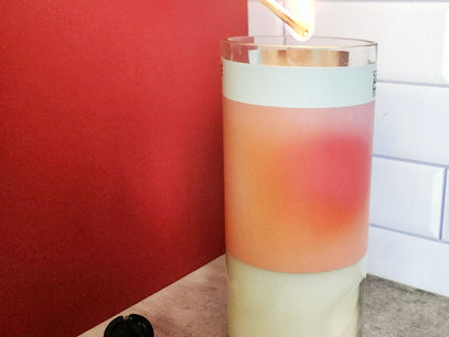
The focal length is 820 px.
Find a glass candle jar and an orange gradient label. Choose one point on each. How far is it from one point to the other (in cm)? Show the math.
Glass candle jar: pixel (297, 199), depth ≈ 40.3 cm
Orange gradient label: pixel (298, 186), depth ≈ 40.2 cm
Difference in the image plane ≈ 0.7 cm
Depth difference = 40.3 - 40.2 = 0.1 cm
Total distance = sqrt(difference in the image plane^2 + depth difference^2) = sqrt(0.7^2 + 0.1^2) = 0.7 cm
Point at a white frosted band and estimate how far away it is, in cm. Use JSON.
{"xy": [298, 85], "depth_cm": 39.0}
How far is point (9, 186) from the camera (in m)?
0.418
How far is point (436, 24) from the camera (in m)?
0.489
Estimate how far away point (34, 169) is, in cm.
42.7
